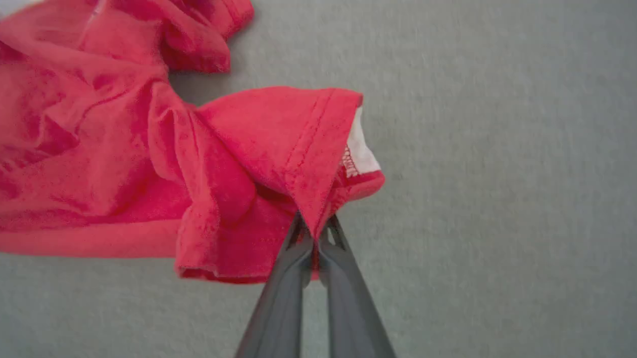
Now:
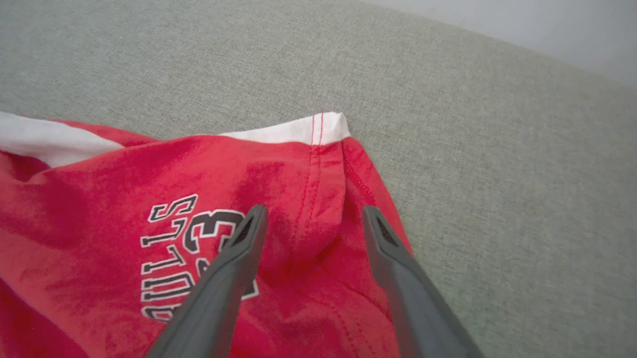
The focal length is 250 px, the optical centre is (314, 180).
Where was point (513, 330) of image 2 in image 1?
[293, 58]
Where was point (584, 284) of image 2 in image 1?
[343, 22]
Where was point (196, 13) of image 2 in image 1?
out of view
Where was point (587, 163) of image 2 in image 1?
out of view
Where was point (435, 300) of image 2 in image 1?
on the gripper
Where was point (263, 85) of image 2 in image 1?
out of view
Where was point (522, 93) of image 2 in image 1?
out of view
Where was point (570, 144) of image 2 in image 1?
out of view
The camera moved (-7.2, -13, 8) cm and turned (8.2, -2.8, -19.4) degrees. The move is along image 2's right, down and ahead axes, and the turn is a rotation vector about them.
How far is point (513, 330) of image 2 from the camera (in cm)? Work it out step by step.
Same point in image 1: (293, 58)
Lens distortion: too large to triangulate
Estimated depth ≈ 11.1 cm
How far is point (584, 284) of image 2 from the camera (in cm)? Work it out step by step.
Same point in image 1: (343, 22)
Lens distortion: too large to triangulate
Estimated depth ≈ 11.9 cm
